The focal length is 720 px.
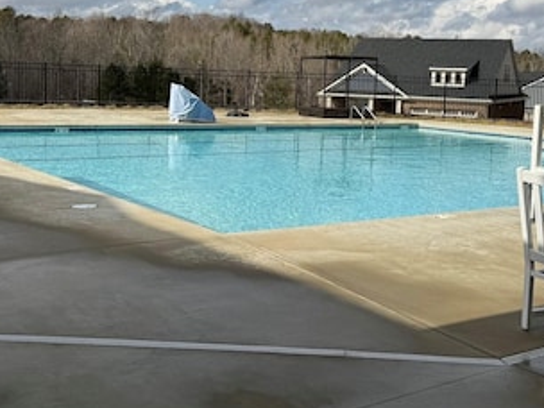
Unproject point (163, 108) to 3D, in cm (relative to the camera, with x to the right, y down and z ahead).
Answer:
(-370, -329, 2446)

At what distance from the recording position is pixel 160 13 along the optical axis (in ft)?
136

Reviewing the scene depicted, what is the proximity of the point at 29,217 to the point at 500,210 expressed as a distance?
437 cm

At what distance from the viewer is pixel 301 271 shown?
4473 millimetres

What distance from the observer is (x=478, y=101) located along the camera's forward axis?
120 feet

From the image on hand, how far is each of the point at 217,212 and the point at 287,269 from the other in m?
4.23

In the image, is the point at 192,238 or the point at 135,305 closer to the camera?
the point at 135,305

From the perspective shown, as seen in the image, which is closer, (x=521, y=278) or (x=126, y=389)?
(x=126, y=389)

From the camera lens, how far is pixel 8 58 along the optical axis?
26145 millimetres

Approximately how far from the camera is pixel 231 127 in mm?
18524

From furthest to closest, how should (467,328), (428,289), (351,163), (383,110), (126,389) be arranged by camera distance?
(383,110), (351,163), (428,289), (467,328), (126,389)

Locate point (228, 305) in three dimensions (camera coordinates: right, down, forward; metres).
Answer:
(-0.22, 0.51, 3.75)

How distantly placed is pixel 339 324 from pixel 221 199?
612cm

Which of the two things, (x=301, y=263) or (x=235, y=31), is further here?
(x=235, y=31)

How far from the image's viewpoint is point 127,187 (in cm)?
1020

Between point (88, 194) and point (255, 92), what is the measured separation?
21680 mm

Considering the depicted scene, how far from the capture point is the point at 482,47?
38782mm

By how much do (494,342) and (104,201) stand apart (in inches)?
172

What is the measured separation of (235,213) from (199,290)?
4.64m

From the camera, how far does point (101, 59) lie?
27870mm

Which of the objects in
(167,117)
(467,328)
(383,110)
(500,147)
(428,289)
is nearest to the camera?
(467,328)

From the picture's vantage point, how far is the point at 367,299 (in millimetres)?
3920

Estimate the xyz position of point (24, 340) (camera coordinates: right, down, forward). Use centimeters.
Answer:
(-106, 58, 315)
